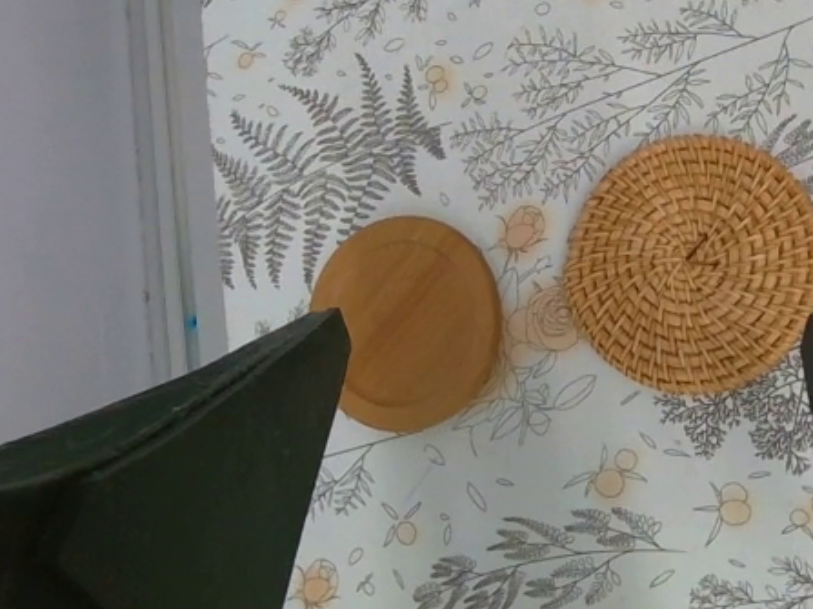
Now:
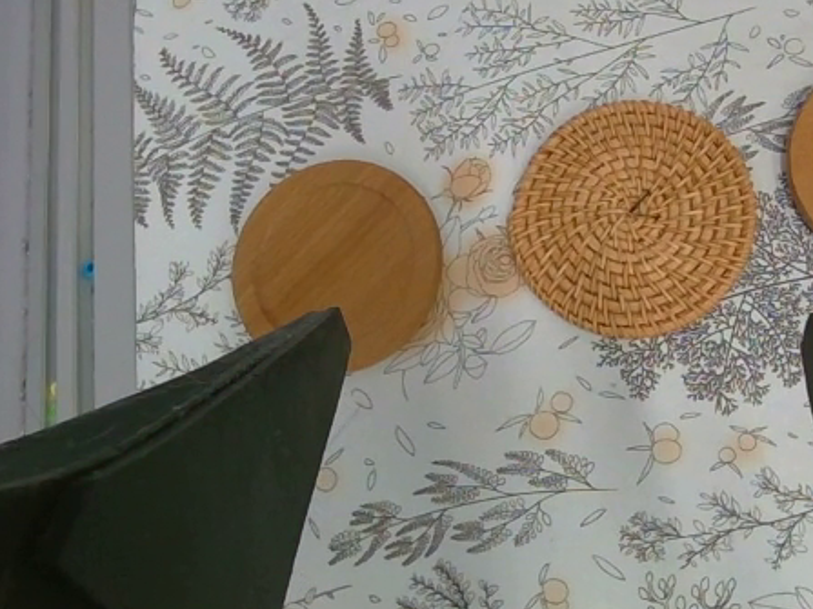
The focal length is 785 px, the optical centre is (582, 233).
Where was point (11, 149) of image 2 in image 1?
[124, 208]
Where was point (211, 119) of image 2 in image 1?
[280, 178]
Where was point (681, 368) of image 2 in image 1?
[747, 424]
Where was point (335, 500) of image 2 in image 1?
[416, 553]
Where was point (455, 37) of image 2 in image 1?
[502, 76]
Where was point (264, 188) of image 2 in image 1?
[332, 245]
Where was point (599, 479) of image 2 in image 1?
[667, 539]
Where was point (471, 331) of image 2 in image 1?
[534, 387]
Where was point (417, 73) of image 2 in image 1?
[466, 118]
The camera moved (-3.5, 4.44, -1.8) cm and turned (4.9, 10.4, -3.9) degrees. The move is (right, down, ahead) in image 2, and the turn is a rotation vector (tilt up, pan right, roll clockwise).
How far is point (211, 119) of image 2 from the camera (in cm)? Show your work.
Match in image 1: (280, 178)
Lens distortion: small
With the camera's turn undone = (280, 178) rotated by (-4.9, -10.4, 3.9) degrees = (106, 216)
Shift in x = 106 - 211 = -105 px
Pixels from centre = 106 - 582 = -476 px
Depth = (focal length · move right - pixels from centre · move ahead) / shift = (785 · (-3.5) - (-476) · (-1.8)) / (-105) = (-2747.5 - 856.8) / (-105) = -3604.3 / (-105) = 34.3 cm
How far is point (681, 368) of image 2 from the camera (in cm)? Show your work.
Match in image 1: (747, 424)
Lens distortion: small
With the camera's turn undone = (747, 424) rotated by (-4.9, -10.4, 3.9) degrees = (589, 498)
Shift in y = 498 - 368 = 130 px
Pixels from centre = 498 - 233 = 265 px
Depth = (focal length · move down - pixels from centre · move ahead) / shift = (785 · 4.44 - 265 · (-1.8)) / 130 = (3485.4 - (-477)) / 130 = 3962.4 / 130 = 30.5 cm
